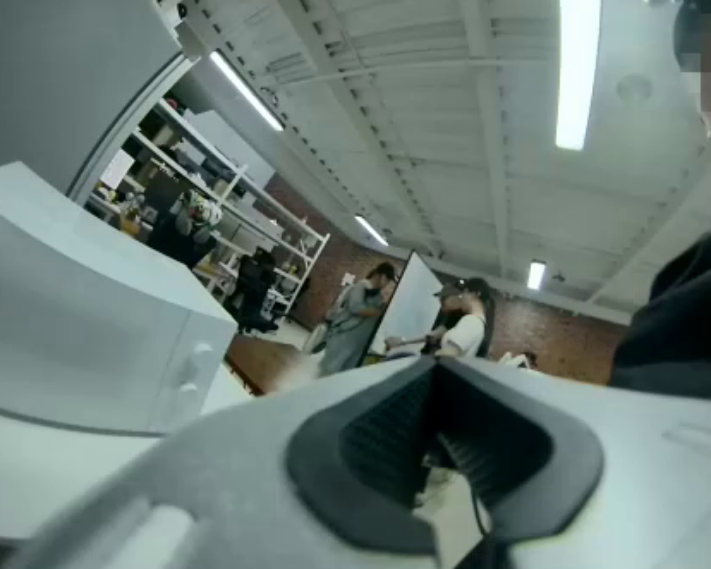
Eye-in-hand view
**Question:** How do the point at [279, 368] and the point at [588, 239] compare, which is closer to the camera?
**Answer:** point at [279, 368]

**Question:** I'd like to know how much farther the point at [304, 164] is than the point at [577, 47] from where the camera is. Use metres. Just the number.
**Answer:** 3.22

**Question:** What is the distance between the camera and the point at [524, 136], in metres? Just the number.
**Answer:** 1.56

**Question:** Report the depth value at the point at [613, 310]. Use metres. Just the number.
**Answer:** 3.18

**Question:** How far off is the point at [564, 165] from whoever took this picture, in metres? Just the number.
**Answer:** 1.58

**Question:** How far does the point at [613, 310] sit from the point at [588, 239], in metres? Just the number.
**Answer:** 2.17

